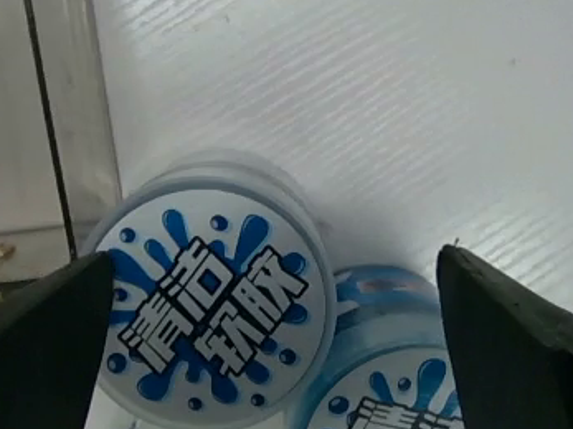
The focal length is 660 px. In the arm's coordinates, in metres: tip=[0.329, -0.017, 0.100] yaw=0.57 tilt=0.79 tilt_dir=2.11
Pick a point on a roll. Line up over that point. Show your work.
Roll: pixel (212, 317)
Spot straight below the gripper: (274, 261)
Offset right in the image ≈ -0.015 m
Offset up in the image ≈ -0.013 m
Image right, in the arm's axes = (cos(yaw), sin(yaw)) = (cos(0.57), sin(0.57)) = (0.842, 0.540)
Image up, in the arm's axes = (-sin(yaw), cos(yaw)) = (-0.540, 0.842)
Move = offset right × image right + offset up × image up = -0.015 × (0.842, 0.540) + (-0.013) × (-0.540, 0.842) = (-0.006, -0.019) m
Goal = tip + move = (0.329, -0.017) + (-0.006, -0.019) = (0.323, -0.036) m
Length of the move = √((-0.006)² + (-0.019)²) = 0.01992 m
Lined up already (within 0.02 m)? 0.01992 < 0.02, so yes
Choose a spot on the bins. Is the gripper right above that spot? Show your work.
Bins: pixel (80, 111)
Spot straight below the gripper: (274, 261)
Offset right in the image ≈ -0.063 m
Offset up in the image ≈ 0.038 m
Image right, in the arm's axes = (cos(yaw), sin(yaw)) = (cos(0.57), sin(0.57)) = (0.842, 0.540)
Image up, in the arm's axes = (-sin(yaw), cos(yaw)) = (-0.540, 0.842)
Move = offset right × image right + offset up × image up = -0.063 × (0.842, 0.540) + 0.038 × (-0.540, 0.842) = (-0.074, -0.002) m
Goal = tip + move = (0.329, -0.017) + (-0.074, -0.002) = (0.255, -0.019) m
Length of the move = √((-0.074)² + (-0.002)²) = 0.074 m
Lined up (within 0.02 m)? 0.074 ≥ 0.02, so no
